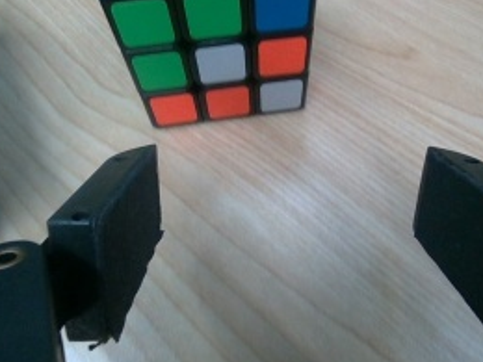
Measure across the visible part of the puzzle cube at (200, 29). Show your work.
Real size ≈ 5.4 cm
Endpoints: (114, 29), (311, 29)
Size in pixels = 311 - 114 = 197 px
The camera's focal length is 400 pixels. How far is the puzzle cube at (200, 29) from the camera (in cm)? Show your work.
Depth = focal length × real size / size in pixels = 400 × 5.4 / 197 = 11.0 cm
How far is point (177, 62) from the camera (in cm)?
11.8
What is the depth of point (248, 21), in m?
0.110
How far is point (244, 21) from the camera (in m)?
0.110
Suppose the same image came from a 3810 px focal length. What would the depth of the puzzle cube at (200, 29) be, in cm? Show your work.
Depth = focal length × real size / size in pixels = 3810 × 5.4 / 197 = 104.4 cm
